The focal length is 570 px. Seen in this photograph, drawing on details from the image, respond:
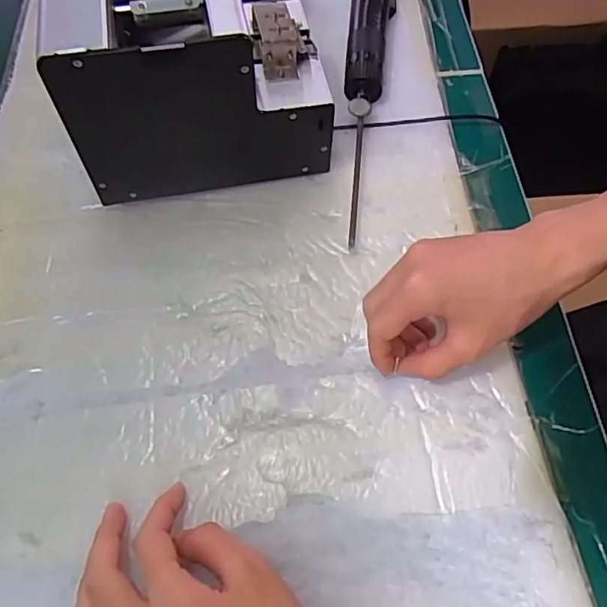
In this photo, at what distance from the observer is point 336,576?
0.329 meters

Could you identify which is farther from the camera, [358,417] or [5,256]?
[5,256]

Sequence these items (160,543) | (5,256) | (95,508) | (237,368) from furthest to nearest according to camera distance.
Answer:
(5,256)
(237,368)
(95,508)
(160,543)

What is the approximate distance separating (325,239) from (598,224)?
18.8cm

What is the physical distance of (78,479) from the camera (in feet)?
1.168

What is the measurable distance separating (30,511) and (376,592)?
0.672 feet

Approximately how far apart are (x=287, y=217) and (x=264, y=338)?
0.336ft

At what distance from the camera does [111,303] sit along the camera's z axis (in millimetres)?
408

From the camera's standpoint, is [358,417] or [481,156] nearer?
[358,417]

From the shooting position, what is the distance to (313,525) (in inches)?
13.39

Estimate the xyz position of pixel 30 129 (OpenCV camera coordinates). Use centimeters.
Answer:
(-23.0, -14.8, 47.3)

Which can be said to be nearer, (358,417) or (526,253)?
(526,253)

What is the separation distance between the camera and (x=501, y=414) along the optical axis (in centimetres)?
36.4

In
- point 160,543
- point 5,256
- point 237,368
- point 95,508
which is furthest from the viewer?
point 5,256

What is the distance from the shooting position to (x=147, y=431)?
36.6 cm

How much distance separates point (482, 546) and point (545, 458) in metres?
0.067

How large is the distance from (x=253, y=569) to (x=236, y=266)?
203 mm

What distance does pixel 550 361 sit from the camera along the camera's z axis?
0.389 metres

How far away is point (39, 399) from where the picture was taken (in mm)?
379

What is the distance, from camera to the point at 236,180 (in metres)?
0.441

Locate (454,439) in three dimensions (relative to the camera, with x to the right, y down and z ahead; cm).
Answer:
(9.4, 8.4, 35.8)

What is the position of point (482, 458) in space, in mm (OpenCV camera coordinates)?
(110, 94, 352)

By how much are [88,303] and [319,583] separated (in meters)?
0.238
